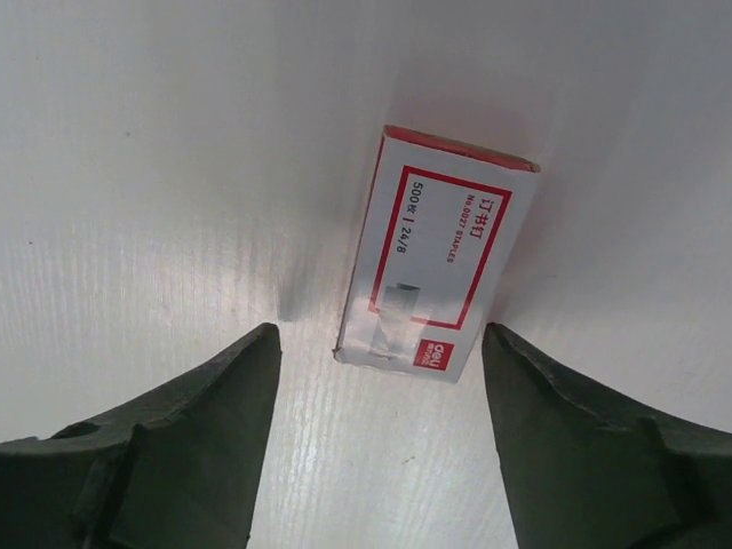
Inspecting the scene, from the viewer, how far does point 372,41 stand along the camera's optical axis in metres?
0.116

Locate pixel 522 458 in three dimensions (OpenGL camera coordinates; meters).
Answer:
(0.034, -0.040, -0.106)

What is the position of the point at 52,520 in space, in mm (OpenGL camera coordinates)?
(-33, -26, -53)

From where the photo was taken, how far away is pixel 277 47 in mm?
120

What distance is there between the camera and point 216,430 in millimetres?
93

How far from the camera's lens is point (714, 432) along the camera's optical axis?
71 millimetres

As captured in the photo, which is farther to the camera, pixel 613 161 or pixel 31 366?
pixel 31 366

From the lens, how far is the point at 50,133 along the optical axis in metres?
0.136

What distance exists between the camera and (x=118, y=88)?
0.422ft

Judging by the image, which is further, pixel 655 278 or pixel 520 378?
pixel 655 278

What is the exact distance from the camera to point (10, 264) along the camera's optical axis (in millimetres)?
159

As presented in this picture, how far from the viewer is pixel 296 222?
0.141m

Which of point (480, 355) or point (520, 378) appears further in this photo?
point (480, 355)

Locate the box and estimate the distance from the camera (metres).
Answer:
[435,269], 0.133 metres

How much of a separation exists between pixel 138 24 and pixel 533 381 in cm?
12.3

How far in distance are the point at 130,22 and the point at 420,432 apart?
5.95 inches

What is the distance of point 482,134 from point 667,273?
0.068m
